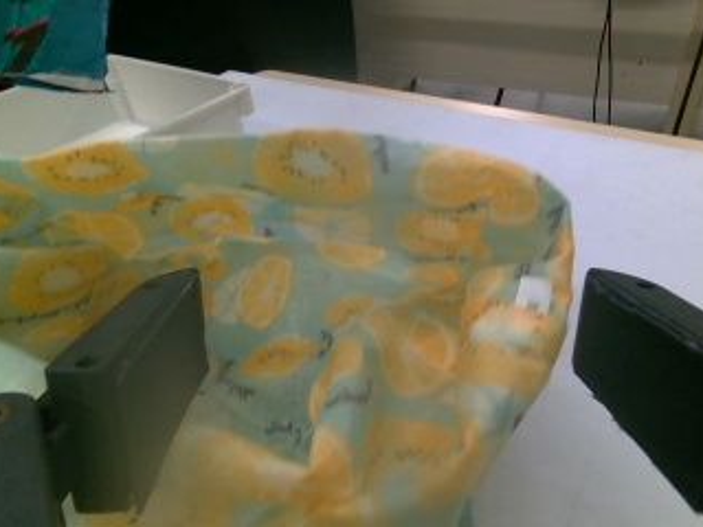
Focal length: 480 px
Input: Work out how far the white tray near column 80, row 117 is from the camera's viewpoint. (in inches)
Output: About 22.6 in from the camera.
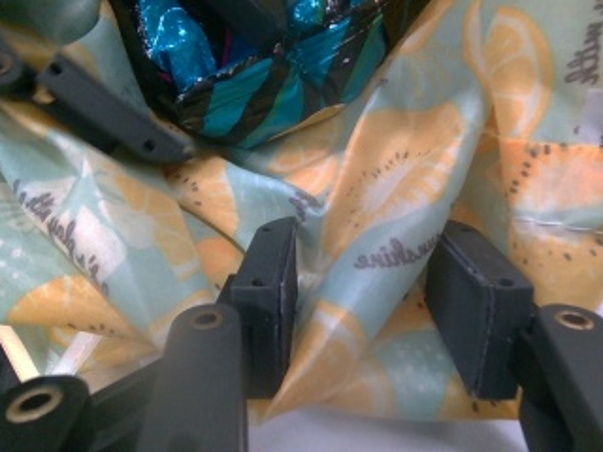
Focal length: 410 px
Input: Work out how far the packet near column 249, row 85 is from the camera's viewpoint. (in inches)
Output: About 5.1 in from the camera.
